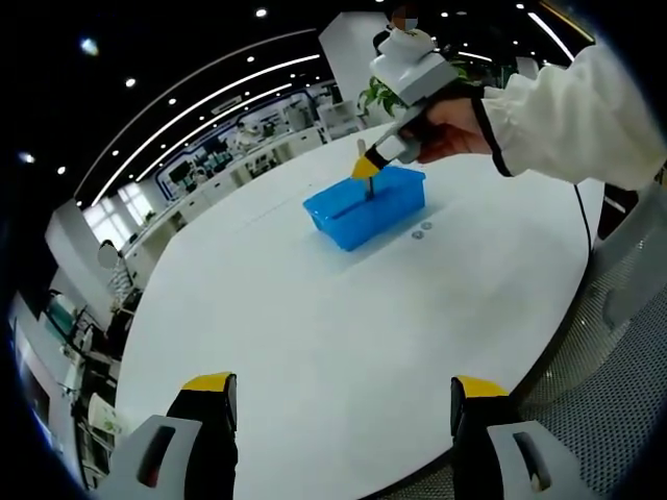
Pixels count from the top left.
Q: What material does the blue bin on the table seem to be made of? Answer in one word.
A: Plastic
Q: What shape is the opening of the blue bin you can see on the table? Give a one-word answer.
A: Rectangular
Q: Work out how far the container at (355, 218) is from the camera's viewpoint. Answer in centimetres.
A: 27.2
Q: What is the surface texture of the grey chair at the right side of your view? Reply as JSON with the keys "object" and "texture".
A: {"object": "grey chair", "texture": "mesh"}
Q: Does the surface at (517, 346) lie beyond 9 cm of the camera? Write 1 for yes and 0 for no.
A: 1
